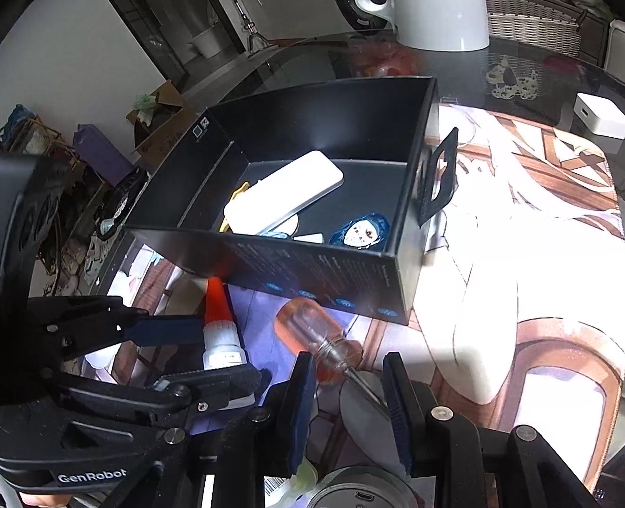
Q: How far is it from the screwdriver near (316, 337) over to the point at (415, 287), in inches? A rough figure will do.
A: approx. 2in
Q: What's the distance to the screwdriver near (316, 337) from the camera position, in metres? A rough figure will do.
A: approx. 0.13m
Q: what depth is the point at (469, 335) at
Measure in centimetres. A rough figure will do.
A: approx. 12cm
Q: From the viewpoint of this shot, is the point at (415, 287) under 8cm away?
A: no
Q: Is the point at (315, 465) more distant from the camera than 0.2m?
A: no
